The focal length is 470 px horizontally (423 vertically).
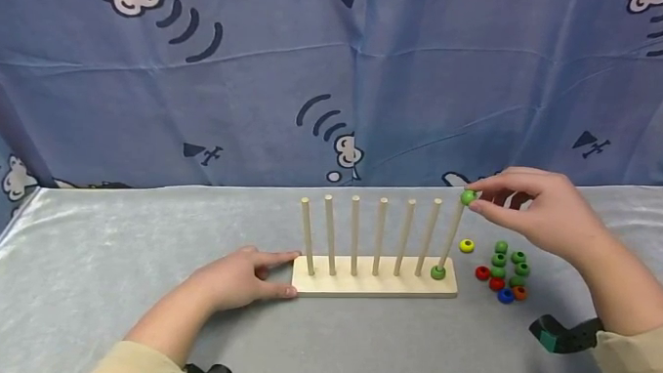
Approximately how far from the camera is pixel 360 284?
1.929 ft

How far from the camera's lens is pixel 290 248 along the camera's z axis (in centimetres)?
61.5

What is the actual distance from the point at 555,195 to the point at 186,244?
1.564ft

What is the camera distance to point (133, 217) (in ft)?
2.278

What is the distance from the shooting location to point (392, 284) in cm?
58.6

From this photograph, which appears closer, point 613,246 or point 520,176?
point 613,246

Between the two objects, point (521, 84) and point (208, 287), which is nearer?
point (208, 287)

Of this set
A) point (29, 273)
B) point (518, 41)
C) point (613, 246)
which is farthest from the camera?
point (29, 273)

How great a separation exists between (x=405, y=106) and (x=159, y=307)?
0.395m

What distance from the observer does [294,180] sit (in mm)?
730

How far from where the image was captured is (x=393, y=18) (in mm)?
523

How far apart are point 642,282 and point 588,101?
35.3cm

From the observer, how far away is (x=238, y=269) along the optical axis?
53.7cm

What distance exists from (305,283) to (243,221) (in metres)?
0.153

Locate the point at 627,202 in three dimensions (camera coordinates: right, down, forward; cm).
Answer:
(45.8, 2.7, 69.4)

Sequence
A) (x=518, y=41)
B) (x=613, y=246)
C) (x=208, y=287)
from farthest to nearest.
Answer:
(x=518, y=41) → (x=208, y=287) → (x=613, y=246)

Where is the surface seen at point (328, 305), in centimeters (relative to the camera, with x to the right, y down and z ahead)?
(-0.3, 16.4, 58.4)

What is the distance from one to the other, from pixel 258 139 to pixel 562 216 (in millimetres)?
424

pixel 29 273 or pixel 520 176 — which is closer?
pixel 520 176

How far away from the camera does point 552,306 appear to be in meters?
0.567

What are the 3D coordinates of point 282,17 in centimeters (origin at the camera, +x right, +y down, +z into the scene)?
(-5.7, -22.1, 55.8)

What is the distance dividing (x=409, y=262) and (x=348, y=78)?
27.4 cm

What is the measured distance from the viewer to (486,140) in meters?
0.668
